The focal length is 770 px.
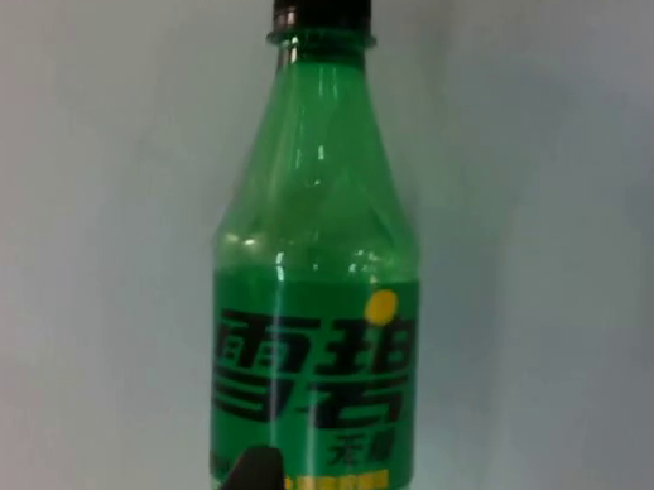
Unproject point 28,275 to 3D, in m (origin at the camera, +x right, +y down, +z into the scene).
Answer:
(-0.104, 0.011, 0.267)

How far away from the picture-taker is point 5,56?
0.265 meters

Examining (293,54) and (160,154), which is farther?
(160,154)

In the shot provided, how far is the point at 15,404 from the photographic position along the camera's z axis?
0.881 ft

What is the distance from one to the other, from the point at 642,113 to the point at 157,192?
163 millimetres

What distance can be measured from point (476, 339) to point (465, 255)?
0.094 ft

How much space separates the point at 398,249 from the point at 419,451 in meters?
0.082

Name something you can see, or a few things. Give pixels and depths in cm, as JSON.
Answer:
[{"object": "green label", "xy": [316, 399], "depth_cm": 20.4}]

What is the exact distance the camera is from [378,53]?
260 millimetres

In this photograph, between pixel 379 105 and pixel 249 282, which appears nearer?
pixel 249 282

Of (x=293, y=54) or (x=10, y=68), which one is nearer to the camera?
(x=293, y=54)

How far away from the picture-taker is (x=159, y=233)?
26.5 centimetres

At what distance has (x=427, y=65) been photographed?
259 millimetres

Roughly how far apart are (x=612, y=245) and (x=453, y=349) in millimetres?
62

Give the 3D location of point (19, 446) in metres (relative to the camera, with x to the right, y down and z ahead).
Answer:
(-0.109, 0.071, 0.269)

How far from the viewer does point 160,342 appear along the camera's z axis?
0.266m

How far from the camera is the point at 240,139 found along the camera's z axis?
0.862ft

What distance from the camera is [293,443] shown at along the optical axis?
0.205 metres
